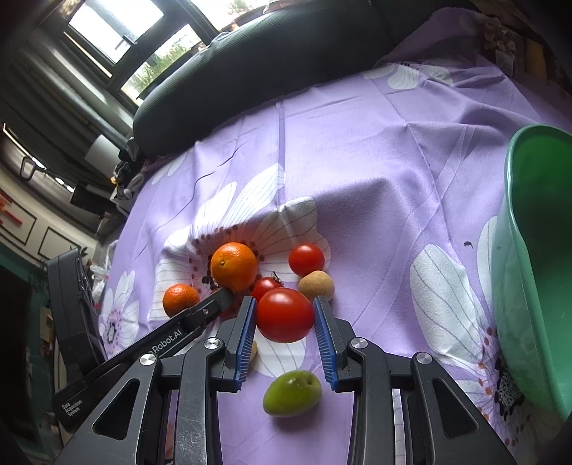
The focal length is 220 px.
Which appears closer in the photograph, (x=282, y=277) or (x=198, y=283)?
(x=282, y=277)

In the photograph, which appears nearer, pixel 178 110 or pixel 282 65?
pixel 282 65

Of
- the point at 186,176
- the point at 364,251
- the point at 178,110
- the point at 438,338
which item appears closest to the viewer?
the point at 438,338

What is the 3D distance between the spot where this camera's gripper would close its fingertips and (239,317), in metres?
0.039

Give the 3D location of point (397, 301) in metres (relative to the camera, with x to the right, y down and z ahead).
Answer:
(0.077, 0.039, 0.135)

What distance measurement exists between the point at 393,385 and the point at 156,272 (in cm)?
27.9

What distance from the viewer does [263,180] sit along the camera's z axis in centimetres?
23.4

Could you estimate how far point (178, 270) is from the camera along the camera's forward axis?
25.0 cm

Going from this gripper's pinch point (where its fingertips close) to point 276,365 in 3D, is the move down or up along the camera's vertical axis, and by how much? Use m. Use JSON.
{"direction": "down", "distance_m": 0.061}

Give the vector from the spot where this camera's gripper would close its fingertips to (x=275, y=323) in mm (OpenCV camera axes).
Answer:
(-6, 3, -24)

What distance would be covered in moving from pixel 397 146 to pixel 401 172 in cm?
4.6

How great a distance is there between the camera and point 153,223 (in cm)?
36.9

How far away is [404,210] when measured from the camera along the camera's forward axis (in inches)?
5.45

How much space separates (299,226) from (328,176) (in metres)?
0.056

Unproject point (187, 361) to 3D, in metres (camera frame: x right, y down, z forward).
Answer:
(-0.035, 0.042, 0.066)

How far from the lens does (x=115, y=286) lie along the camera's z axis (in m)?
0.364

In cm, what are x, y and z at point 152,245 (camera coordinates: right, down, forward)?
(-22.5, 0.0, 32.6)

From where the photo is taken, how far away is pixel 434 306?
101 millimetres

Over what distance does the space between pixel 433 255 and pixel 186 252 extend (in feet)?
0.800

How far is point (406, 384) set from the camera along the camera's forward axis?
0.061 meters

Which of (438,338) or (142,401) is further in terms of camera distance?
(438,338)

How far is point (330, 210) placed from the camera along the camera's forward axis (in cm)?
17.6

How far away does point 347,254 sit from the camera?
168 mm

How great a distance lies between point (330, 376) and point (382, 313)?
8.6 centimetres

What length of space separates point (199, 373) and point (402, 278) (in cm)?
12.9

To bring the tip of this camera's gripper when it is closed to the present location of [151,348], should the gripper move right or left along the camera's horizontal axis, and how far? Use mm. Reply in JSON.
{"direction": "left", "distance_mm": 75}

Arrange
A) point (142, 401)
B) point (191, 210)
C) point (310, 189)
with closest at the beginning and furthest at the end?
point (142, 401) < point (310, 189) < point (191, 210)
